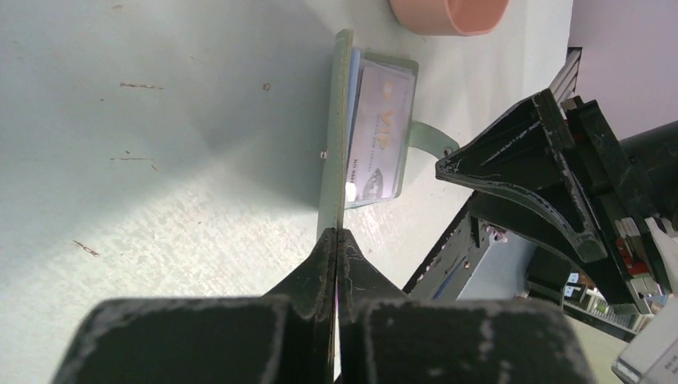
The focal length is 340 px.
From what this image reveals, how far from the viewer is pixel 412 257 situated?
1.129 feet

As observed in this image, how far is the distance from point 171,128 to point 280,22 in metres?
0.074

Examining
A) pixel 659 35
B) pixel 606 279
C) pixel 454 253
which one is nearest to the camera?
pixel 606 279

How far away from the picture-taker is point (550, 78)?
517 mm

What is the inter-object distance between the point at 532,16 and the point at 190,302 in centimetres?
49.1

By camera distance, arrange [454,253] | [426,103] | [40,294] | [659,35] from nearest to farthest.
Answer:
[40,294], [426,103], [454,253], [659,35]

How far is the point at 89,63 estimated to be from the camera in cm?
11.9

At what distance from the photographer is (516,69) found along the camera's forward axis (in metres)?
0.408

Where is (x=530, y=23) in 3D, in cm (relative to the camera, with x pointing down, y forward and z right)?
(-20.0, 40.2, 22.4)

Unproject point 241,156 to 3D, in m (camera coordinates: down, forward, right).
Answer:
(-0.019, 0.173, -0.050)

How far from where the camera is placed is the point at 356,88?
0.200 metres

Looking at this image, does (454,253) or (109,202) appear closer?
(109,202)

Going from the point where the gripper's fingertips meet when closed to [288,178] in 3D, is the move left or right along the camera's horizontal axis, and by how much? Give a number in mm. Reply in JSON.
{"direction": "left", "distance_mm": 29}

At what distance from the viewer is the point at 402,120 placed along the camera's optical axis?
24.4 centimetres

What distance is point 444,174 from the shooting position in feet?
0.803

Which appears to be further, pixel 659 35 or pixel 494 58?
pixel 659 35

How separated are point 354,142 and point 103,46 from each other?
0.135 meters

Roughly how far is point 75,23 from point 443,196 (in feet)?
1.040

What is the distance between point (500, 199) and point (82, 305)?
0.268m

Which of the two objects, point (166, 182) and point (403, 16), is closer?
point (166, 182)

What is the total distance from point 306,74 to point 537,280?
0.752m

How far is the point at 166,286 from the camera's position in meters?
0.162

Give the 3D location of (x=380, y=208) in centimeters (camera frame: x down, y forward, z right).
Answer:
(1.2, 27.8, 3.2)

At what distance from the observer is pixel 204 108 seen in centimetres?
15.2

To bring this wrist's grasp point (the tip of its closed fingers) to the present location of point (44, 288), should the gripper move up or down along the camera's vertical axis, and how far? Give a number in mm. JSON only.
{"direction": "down", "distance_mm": 18}

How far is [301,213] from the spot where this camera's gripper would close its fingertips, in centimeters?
6.9

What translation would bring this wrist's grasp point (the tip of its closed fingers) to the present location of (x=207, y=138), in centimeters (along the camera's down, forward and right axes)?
(-4.3, 0.7, -5.9)
